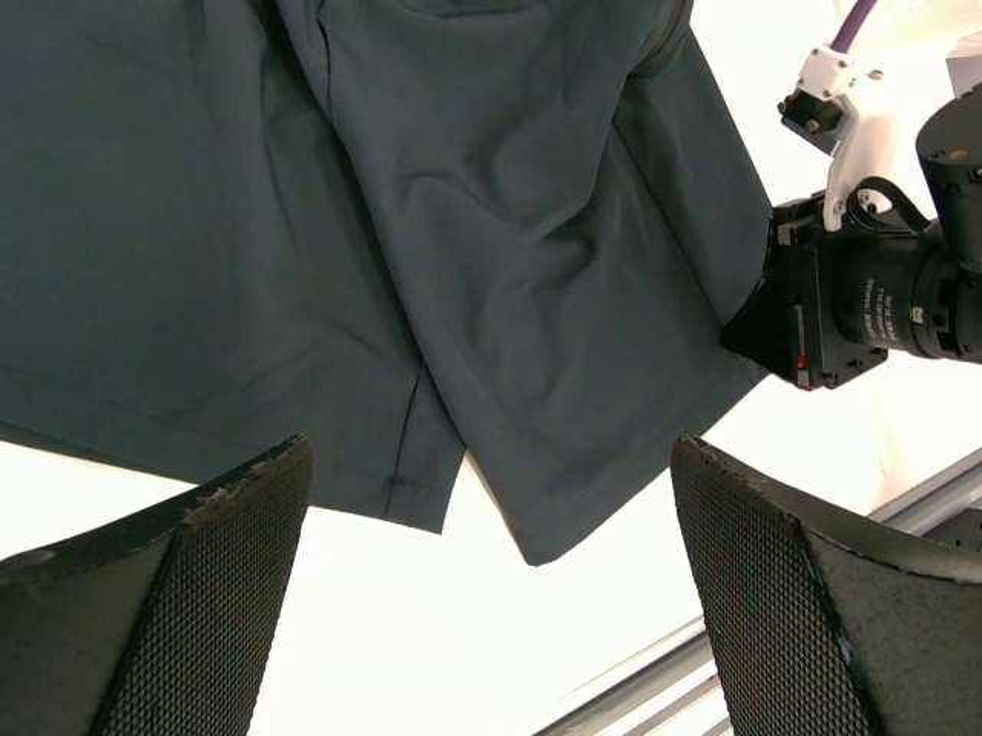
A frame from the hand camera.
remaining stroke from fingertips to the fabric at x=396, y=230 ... 15.9cm.
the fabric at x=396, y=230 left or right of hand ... Left.
